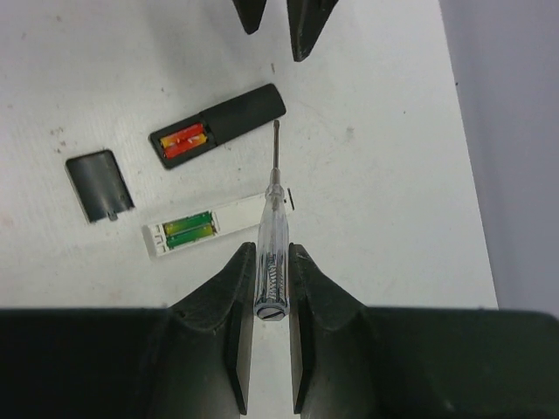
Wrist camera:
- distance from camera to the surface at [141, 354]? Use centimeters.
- About 3 cm
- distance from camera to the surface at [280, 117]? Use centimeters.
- About 40 cm
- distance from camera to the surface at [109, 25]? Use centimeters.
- About 31 cm
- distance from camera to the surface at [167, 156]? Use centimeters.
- About 32 cm
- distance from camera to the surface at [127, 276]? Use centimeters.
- About 30 cm
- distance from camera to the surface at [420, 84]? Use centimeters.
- About 53 cm
